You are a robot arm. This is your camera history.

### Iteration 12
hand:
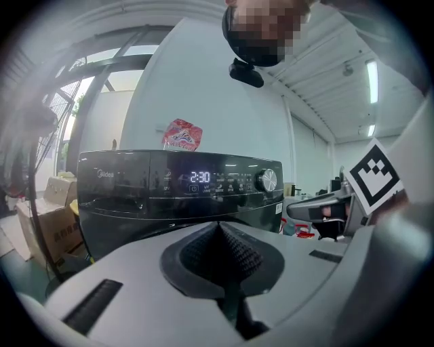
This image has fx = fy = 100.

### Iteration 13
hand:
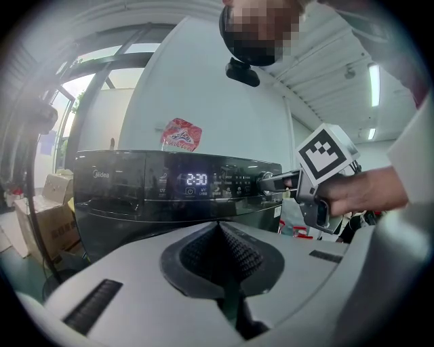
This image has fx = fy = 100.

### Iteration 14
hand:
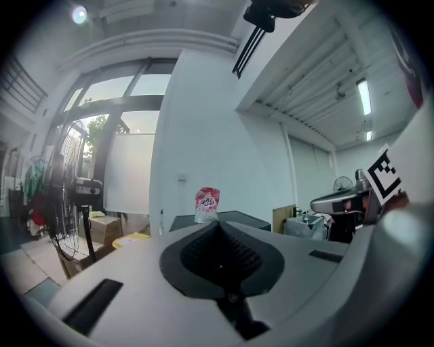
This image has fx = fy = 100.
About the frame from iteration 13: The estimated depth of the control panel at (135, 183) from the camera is 166 mm.
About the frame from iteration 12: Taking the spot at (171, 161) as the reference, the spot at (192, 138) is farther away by 369 mm.
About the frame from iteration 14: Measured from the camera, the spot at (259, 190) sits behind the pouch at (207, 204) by 756 mm.
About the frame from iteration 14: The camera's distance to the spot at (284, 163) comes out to 1830 mm.
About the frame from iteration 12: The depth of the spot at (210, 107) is 1073 mm.
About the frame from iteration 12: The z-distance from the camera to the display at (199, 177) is 212 mm.
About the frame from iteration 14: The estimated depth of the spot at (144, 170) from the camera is 1409 mm.
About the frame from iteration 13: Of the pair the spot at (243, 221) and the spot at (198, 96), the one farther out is the spot at (198, 96).
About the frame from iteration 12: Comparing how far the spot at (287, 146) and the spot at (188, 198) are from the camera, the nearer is the spot at (188, 198).
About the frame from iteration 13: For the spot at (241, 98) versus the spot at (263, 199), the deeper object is the spot at (241, 98).
